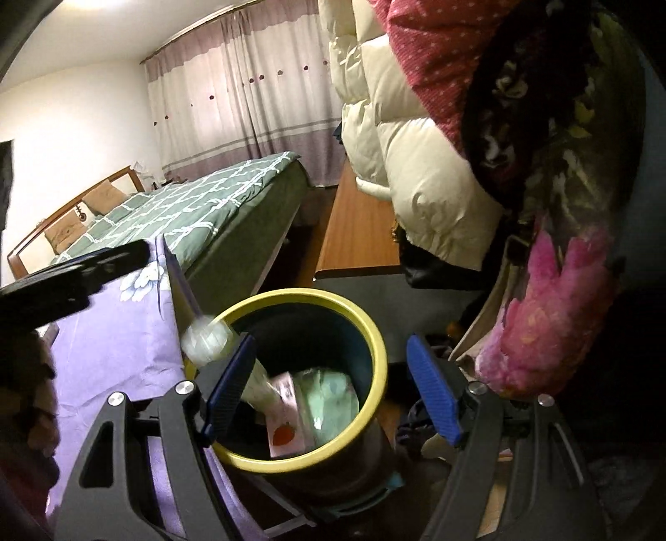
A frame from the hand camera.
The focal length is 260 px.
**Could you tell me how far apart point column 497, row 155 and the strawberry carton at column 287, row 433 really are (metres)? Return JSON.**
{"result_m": 0.341}

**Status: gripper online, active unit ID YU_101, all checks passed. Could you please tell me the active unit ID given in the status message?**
The active unit ID is YU_101.

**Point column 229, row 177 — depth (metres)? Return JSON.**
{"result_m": 1.687}

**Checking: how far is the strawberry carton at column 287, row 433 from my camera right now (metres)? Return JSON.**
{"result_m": 0.268}

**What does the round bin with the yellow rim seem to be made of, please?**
It seems to be made of plastic.

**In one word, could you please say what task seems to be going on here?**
Tidying

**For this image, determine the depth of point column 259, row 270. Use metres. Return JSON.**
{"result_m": 1.198}

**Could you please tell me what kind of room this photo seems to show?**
It appears to be a bedroom.

